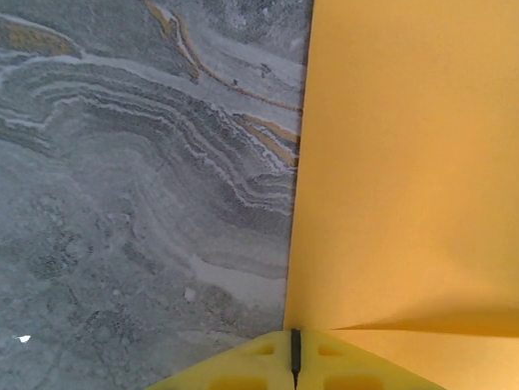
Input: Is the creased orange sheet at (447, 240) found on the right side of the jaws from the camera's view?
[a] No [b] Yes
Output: b
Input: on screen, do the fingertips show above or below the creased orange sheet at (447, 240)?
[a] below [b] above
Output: a
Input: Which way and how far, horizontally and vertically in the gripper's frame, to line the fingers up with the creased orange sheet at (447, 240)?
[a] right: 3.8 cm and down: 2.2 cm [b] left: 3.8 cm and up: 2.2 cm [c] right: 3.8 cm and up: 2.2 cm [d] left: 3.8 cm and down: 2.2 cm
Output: c
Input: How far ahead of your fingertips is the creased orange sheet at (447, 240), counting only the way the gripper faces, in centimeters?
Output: 1.6 cm
